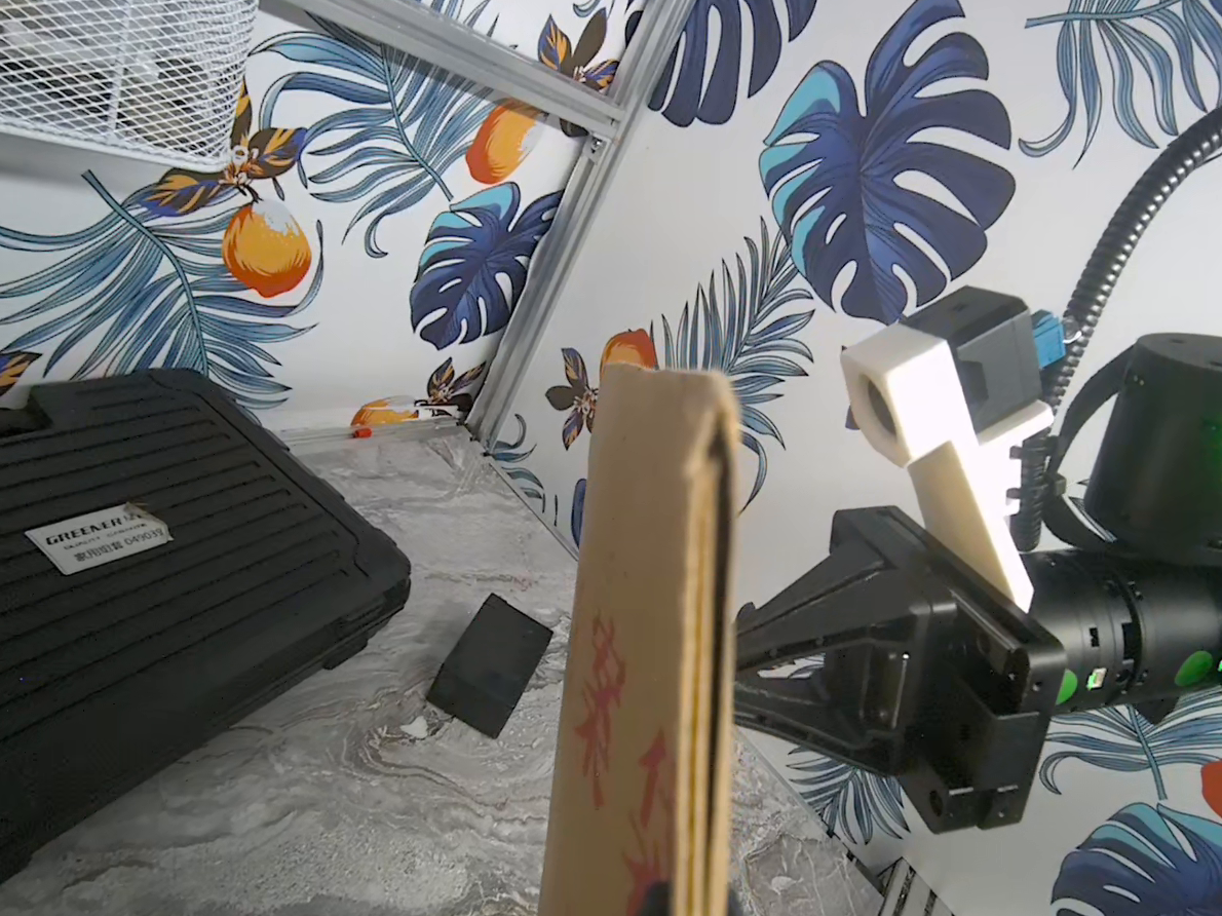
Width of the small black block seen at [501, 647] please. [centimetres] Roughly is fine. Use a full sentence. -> Width-wise, the small black block seen at [501, 647] comes in at 7 centimetres.
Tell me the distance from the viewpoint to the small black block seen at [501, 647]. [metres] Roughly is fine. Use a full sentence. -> The small black block seen at [501, 647] appears at a camera distance of 0.62 metres.
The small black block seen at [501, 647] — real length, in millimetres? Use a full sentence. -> From one end to the other, the small black block seen at [501, 647] is roughly 108 millimetres.
